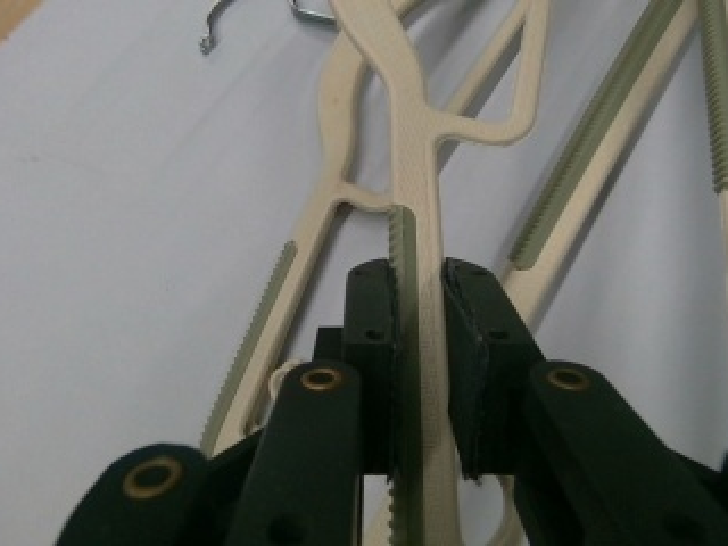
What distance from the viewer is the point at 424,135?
113 mm

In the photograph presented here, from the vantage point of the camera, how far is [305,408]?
2.61 inches

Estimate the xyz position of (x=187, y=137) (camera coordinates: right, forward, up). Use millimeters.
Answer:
(-80, 223, 62)

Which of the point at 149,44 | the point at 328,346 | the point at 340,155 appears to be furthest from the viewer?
the point at 149,44

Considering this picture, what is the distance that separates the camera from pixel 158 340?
184 millimetres

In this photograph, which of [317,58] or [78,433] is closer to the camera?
[78,433]

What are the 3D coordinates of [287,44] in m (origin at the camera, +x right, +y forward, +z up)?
(-0.036, 0.232, 0.108)

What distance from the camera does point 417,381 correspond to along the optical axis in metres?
0.090

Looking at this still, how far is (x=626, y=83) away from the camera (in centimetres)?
17.8

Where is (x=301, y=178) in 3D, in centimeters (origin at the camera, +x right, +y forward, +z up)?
(-2.5, 19.9, 3.8)

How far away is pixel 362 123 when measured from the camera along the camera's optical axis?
0.203m

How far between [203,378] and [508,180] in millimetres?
129

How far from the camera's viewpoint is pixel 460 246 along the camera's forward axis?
0.561 ft

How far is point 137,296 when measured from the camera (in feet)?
0.636

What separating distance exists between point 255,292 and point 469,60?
0.422 feet

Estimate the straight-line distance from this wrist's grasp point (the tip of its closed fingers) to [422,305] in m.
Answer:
0.016

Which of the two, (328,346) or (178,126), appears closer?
(328,346)

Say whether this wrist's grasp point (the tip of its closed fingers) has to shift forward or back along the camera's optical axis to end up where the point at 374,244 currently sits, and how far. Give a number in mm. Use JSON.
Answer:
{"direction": "forward", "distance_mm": 66}

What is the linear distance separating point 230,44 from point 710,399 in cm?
24.4

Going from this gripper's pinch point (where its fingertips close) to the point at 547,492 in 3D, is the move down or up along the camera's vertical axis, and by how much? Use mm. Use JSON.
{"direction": "down", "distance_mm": 24}

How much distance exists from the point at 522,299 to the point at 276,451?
0.114 m

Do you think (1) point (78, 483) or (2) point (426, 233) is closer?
(2) point (426, 233)

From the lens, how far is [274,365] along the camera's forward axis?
0.169 m

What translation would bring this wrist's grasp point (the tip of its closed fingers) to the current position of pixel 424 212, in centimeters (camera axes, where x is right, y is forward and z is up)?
(0.2, -0.6, 1.9)

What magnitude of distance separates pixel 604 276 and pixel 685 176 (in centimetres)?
4.6

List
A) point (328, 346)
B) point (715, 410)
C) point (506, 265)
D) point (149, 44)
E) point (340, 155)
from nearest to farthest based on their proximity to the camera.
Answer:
1. point (328, 346)
2. point (715, 410)
3. point (506, 265)
4. point (340, 155)
5. point (149, 44)

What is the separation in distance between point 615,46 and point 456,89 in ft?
0.205
